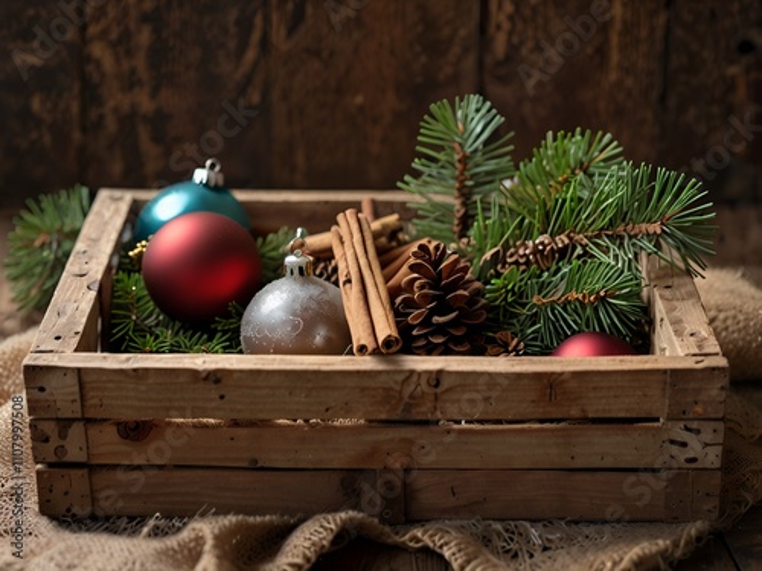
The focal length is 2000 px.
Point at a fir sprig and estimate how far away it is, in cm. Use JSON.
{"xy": [601, 221], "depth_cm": 115.5}
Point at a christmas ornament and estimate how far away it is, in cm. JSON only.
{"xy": [296, 312], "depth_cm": 109.4}
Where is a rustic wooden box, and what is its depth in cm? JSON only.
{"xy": [366, 414], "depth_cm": 105.3}
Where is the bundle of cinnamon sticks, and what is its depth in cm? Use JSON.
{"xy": [363, 285], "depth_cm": 112.9}
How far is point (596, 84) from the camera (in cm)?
151.7
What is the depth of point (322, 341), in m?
1.094
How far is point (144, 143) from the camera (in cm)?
153.5
